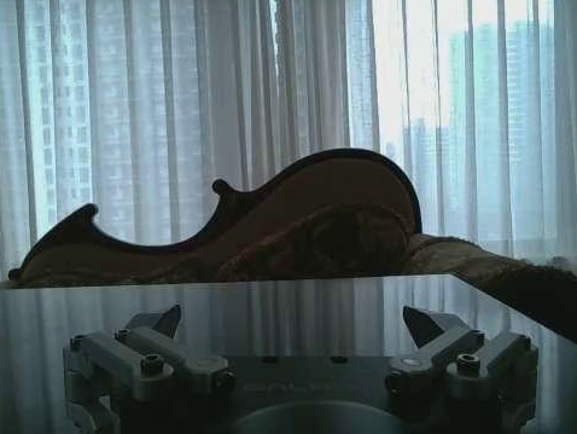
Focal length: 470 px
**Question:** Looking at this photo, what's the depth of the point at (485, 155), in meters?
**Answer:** 2.53 meters.

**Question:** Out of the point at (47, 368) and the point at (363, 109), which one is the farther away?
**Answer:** The point at (363, 109).

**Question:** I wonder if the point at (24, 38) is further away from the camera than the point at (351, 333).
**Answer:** Yes.

